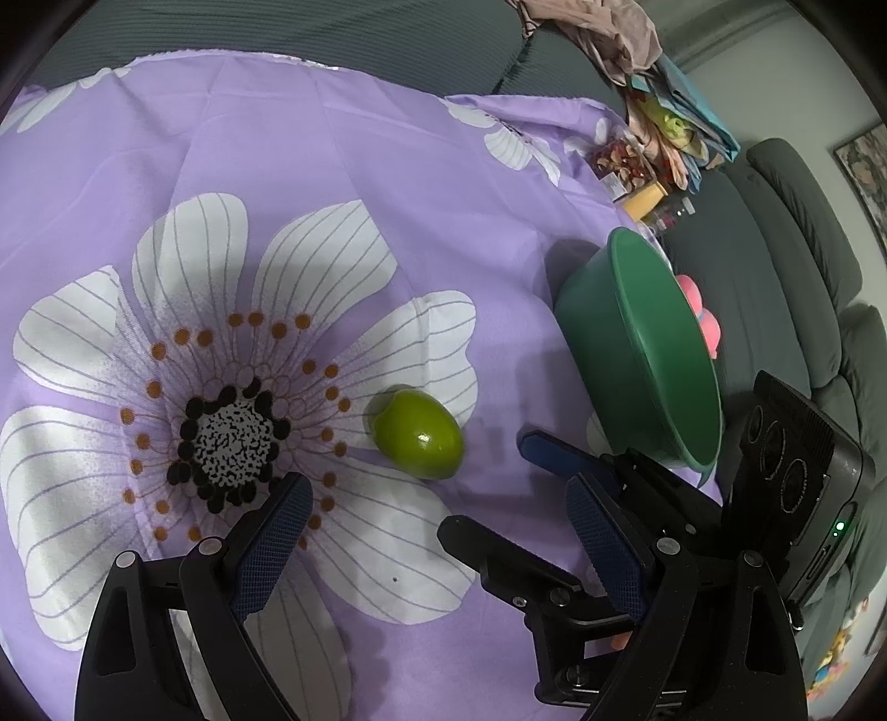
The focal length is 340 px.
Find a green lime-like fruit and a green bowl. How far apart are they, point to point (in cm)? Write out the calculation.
Green lime-like fruit: at (414, 431), depth: about 13.4 cm
Green bowl: at (623, 314), depth: about 17.0 cm
Gap across the image: about 12.7 cm
Depth gap = 17.0 - 13.4 = 3.6 cm
Total distance = sqrt(gap across the image^2 + depth gap^2) = sqrt(12.7^2 + 3.6^2) = 13.2 cm
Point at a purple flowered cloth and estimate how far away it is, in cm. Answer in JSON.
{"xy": [238, 246], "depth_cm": 11.9}
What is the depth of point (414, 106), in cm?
27.1
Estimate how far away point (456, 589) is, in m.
0.144
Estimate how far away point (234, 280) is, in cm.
11.1
